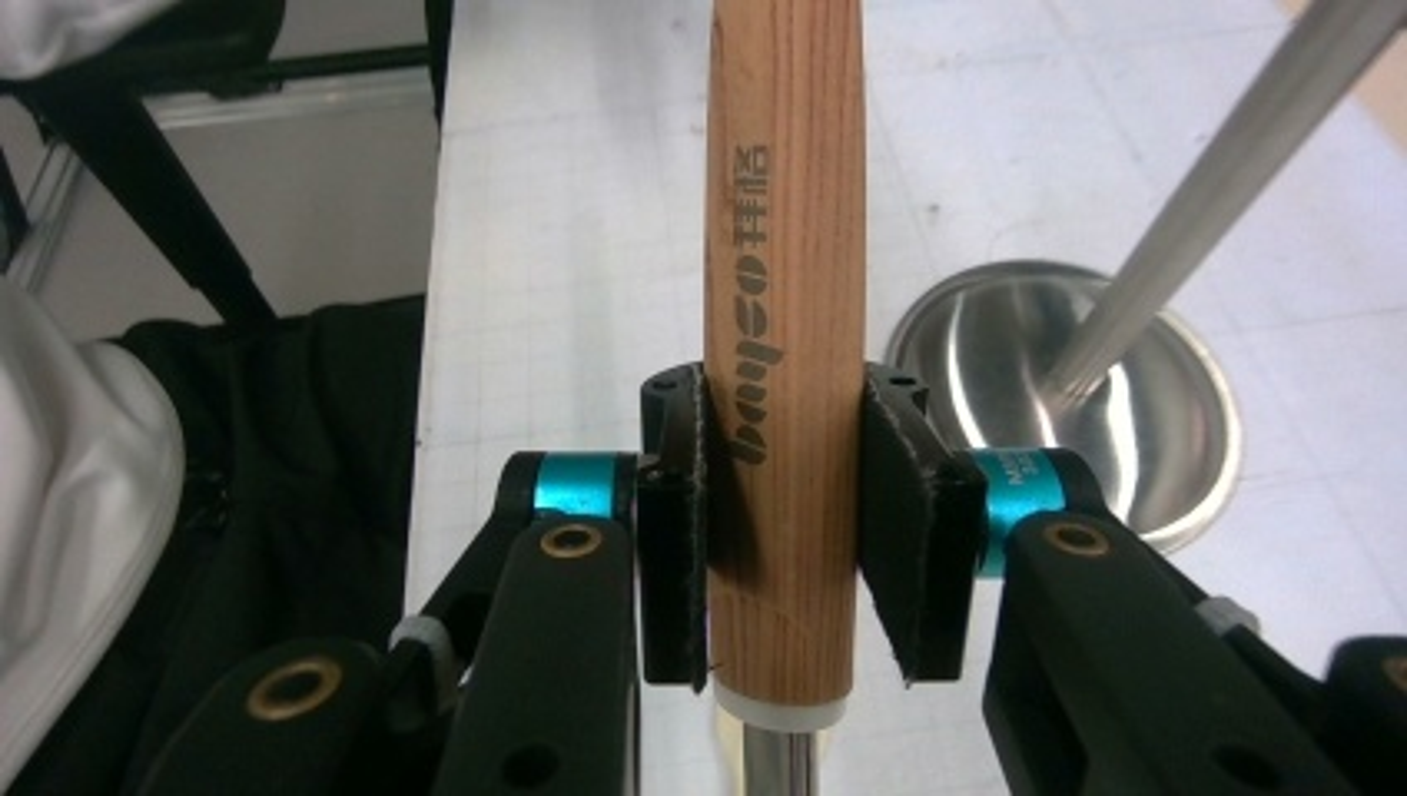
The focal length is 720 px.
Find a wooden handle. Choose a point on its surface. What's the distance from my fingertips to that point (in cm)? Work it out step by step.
Where the fingertips would meet: at (760, 438), depth ≈ 11.2 cm
Wooden handle: at (784, 286), depth ≈ 8.8 cm
Ahead = object depth - fingertip depth = 8.8 - 11.2 = -2.4 cm
Right of the fingertips ≈ 0.1 cm
Down from the fingertips ≈ -2.0 cm
Distance = √(ahead² + right² + down²) = √((-2.4)² + 0.1² + (-2.0)²) = 3.1 cm
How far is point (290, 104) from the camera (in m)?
1.384
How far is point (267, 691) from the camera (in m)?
0.054
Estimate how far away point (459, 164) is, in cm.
40.1
